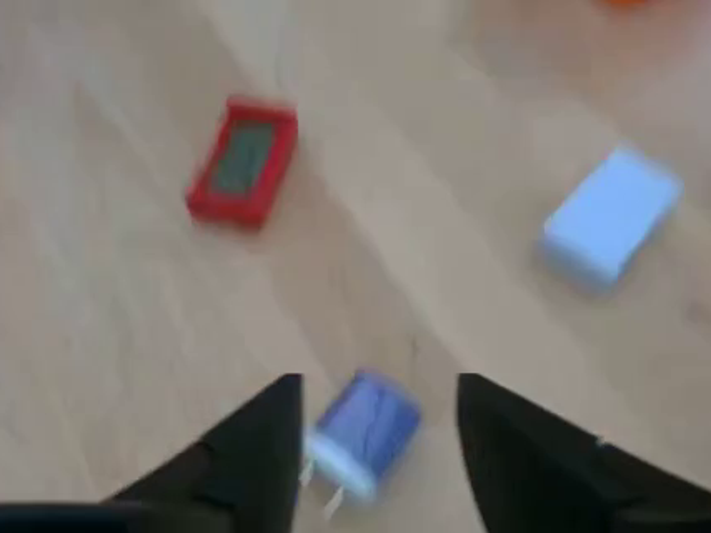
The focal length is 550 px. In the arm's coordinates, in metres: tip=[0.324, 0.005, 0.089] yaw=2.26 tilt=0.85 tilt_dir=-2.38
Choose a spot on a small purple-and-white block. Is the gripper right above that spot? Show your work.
Small purple-and-white block: at (363, 427)
Going straight down, the gripper lands at: (383, 471)
Error right in the picture ≈ -0.007 m
Error up in the picture ≈ 0.014 m
Picture right, in the arm's axes = (cos(yaw), sin(yaw)) = (cos(2.26), sin(2.26)) = (-0.636, 0.772)
Picture up, in the arm's axes = (-sin(yaw), cos(yaw)) = (-0.772, -0.636)
Move = error right × picture right + error up × picture up = -0.007 × (-0.636, 0.772) + 0.014 × (-0.772, -0.636) = (-0.006, -0.014) m
Goal = tip + move = (0.324, 0.005) + (-0.006, -0.014) = (0.318, -0.009) m
Length of the move = √((-0.006)² + (-0.014)²) = 0.015 m
Lined up (within 0.02 m)? 0.015 < 0.02, so yes
